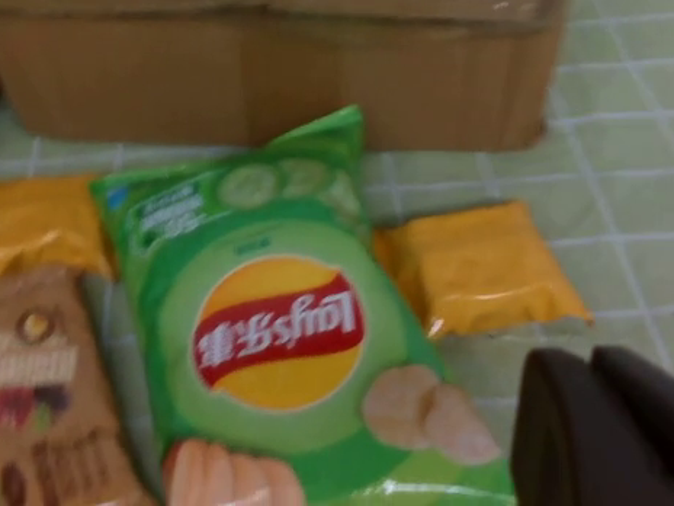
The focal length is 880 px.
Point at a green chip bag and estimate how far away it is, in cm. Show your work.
Location: (298, 381)
Edges: (150, 385), (410, 311)
Apparent size = sqrt((410 - 150)^2 + (385 - 311)^2) = 270 px
Actual size: about 10.5 cm
Depth = focal length * actual size / apparent size = 880 * 10.5 / 270 = 34.2 cm
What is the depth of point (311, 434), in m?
0.312
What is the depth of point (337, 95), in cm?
43.9
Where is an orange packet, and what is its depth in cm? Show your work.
Location: (475, 272)
Edges: (475, 209), (488, 332)
Apparent size = sqrt((488 - 475)^2 + (332 - 209)^2) = 124 px
Actual size: about 5.6 cm
Depth = focal length * actual size / apparent size = 880 * 5.6 / 124 = 39.7 cm
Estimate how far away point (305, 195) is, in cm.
37.1
